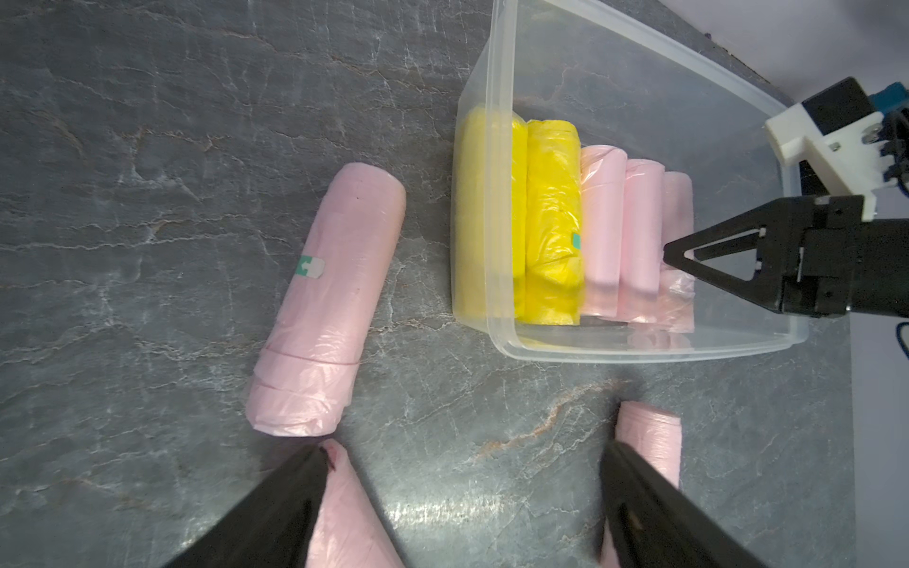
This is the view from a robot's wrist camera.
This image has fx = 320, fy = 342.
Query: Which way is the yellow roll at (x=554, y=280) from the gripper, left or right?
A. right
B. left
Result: A
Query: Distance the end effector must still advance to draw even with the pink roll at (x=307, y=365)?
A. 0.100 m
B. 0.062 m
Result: B
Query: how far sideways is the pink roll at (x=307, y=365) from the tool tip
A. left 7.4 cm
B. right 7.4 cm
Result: A
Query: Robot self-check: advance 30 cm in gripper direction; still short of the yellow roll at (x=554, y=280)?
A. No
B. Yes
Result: A
